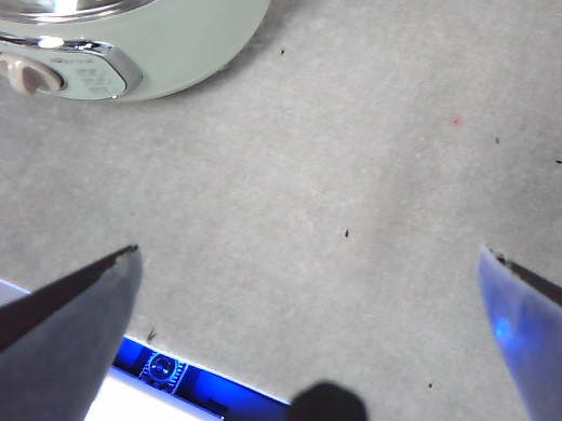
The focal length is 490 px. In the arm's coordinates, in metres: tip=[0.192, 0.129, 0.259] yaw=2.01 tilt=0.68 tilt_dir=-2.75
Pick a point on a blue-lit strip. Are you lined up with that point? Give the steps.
Blue-lit strip: pixel (198, 384)
Spot straight below the gripper: (303, 298)
Gap right in the image ≈ -0.017 m
Gap up in the image ≈ -0.023 m
Image right, in the arm's axes = (cos(yaw), sin(yaw)) = (cos(2.01), sin(2.01)) = (-0.425, 0.905)
Image up, in the arm's axes = (-sin(yaw), cos(yaw)) = (-0.905, -0.425)
Move = gap right × image right + gap up × image up = -0.017 × (-0.425, 0.905) + (-0.023) × (-0.905, -0.425) = (0.028, -0.006) m
Goal = tip + move = (0.192, 0.129) + (0.028, -0.006) = (0.220, 0.123) m
Distance to move = √(0.028² + (-0.006)²) = 0.029 m
Lined up (within 0.02 m)? 0.029 ≥ 0.02, so no
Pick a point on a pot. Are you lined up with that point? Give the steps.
Pot: pixel (170, 26)
Spot straight below the gripper: (303, 298)
Gap right in the image ≈ -0.089 m
Gap up in the image ≈ 0.161 m
Image right, in the arm's axes = (cos(yaw), sin(yaw)) = (cos(2.01), sin(2.01)) = (-0.425, 0.905)
Image up, in the arm's axes = (-sin(yaw), cos(yaw)) = (-0.905, -0.425)
Move = gap right × image right + gap up × image up = -0.089 × (-0.425, 0.905) + 0.161 × (-0.905, -0.425) = (-0.108, -0.149) m
Goal = tip + move = (0.192, 0.129) + (-0.108, -0.149) = (0.084, -0.020) m
Distance to move = √((-0.108)² + (-0.149)²) = 0.184 m
Lined up (within 0.02 m)? 0.184 ≥ 0.02, so no
